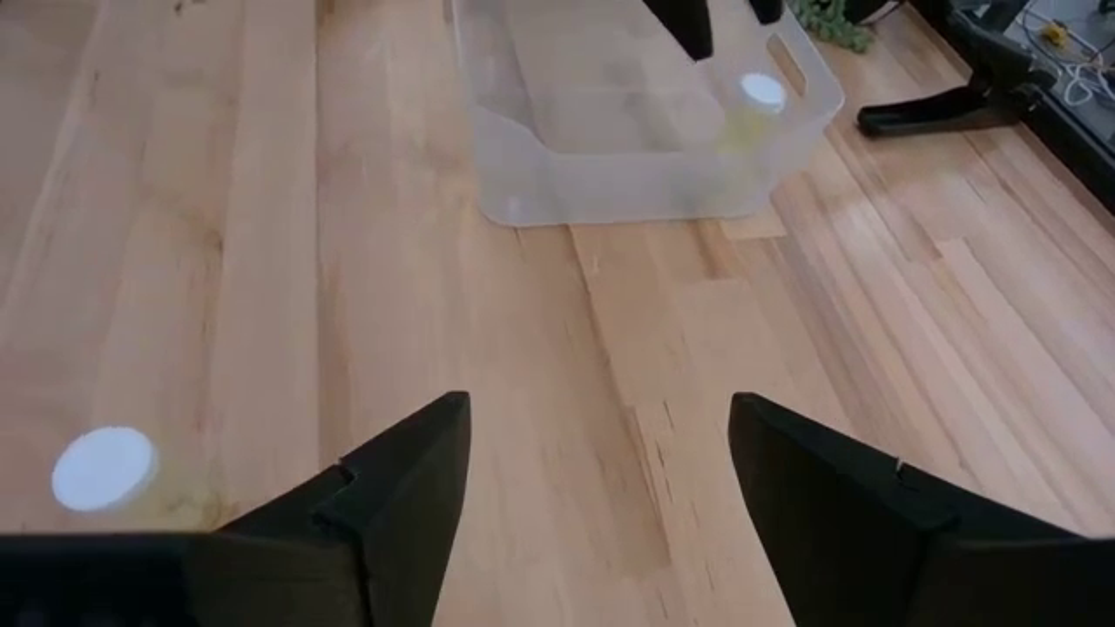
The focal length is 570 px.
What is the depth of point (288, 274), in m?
0.288
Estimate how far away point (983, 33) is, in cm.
36.4
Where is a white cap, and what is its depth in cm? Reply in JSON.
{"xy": [107, 467], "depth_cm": 17.4}
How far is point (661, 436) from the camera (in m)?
0.266
